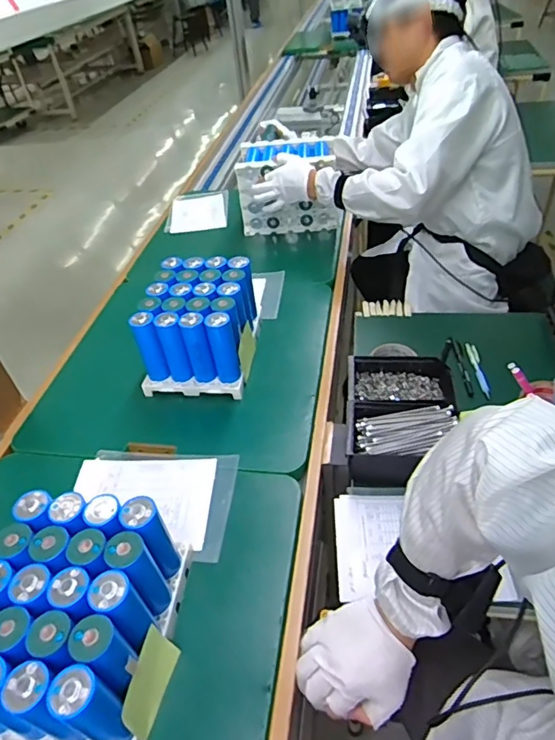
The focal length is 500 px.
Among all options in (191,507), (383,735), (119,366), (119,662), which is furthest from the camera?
(383,735)

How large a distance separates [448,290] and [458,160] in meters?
0.297

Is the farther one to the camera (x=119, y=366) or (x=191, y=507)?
(x=119, y=366)

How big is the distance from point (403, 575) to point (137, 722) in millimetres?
301

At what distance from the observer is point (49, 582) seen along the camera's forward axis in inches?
19.45

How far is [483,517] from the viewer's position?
0.393m

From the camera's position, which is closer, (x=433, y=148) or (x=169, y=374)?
(x=169, y=374)

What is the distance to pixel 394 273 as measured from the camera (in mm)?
1476

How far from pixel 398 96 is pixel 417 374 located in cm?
170.0

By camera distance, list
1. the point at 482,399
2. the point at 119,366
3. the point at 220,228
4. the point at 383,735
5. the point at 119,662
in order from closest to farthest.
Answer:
the point at 119,662 < the point at 482,399 < the point at 119,366 < the point at 383,735 < the point at 220,228

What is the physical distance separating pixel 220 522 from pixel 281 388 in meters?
0.287

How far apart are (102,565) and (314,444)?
1.214ft

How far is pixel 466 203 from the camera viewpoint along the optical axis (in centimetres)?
112.4

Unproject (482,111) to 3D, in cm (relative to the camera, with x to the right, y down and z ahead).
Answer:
(42.3, -53.4, 103.6)

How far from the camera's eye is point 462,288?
1.197 m

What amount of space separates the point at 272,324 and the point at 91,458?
1.426ft

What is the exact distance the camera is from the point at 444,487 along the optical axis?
1.451 ft

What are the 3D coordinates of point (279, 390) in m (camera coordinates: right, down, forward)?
(0.003, 0.037, 0.893)

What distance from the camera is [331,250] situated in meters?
1.300

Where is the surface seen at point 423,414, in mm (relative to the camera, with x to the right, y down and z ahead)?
(222, 68, 762)

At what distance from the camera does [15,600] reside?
0.483 metres

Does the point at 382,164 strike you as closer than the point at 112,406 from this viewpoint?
No

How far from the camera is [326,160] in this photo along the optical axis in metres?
1.190
